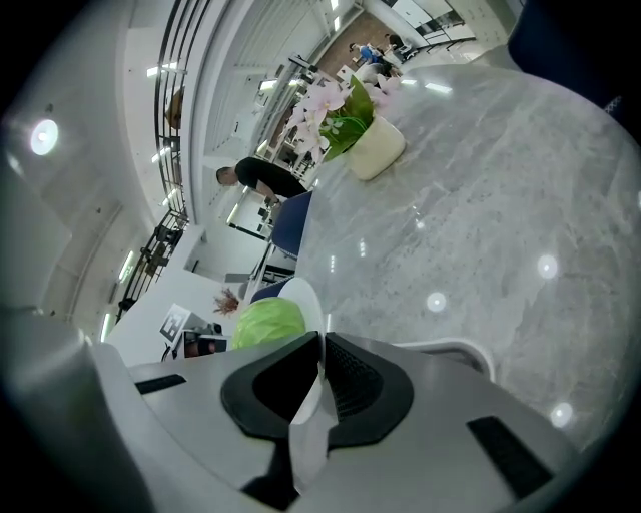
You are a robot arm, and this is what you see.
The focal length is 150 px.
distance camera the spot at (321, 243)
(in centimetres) 38.5 cm.
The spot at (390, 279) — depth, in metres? 0.179 m.
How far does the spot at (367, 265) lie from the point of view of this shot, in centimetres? 22.1 cm.
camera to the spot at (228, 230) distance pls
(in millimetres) 4556 mm.
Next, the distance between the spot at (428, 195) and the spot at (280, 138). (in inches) 100.0 in.
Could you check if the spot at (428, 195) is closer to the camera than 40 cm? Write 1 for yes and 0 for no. 1
